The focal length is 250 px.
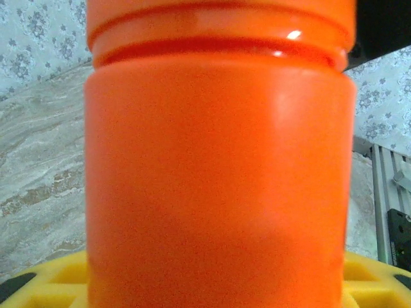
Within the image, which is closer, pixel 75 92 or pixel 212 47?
pixel 212 47

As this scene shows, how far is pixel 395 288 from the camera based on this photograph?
0.060 metres

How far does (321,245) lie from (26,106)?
0.562m

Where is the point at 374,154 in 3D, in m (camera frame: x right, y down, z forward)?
(0.402, 0.000, 0.605)

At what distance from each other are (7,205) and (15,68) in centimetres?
29.8

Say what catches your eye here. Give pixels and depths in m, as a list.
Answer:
- bottle (218, 167): 0.045 m

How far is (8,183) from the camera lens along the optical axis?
0.354m

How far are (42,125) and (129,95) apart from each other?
485 millimetres

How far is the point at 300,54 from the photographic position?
4.8 centimetres

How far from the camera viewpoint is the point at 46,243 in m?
0.310

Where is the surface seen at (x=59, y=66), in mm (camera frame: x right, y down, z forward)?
(-342, -201, 574)

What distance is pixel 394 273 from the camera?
0.067 metres

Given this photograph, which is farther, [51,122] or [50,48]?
[50,48]

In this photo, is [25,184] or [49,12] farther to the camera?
[49,12]

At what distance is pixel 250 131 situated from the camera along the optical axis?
1.76 inches

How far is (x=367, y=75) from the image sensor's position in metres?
0.551

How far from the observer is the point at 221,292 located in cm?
4.8
